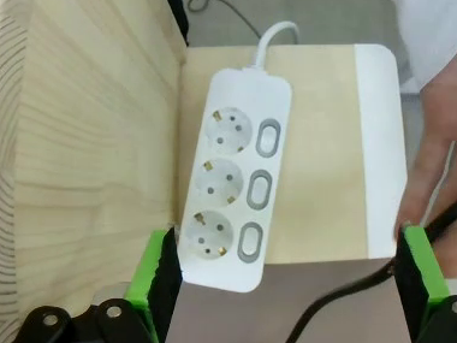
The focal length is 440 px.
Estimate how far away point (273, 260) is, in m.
0.36
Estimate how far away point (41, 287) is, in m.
0.12
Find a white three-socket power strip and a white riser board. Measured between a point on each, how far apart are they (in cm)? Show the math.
White three-socket power strip: at (233, 181), depth ≈ 33.6 cm
White riser board: at (378, 148), depth ≈ 38.2 cm
Difference across the image ≈ 12.6 cm
Depth difference = 38.2 - 33.6 = 4.6 cm
Distance = sqrt(difference across the image^2 + depth difference^2) = sqrt(12.6^2 + 4.6^2) = 13.4 cm
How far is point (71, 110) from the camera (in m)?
0.14
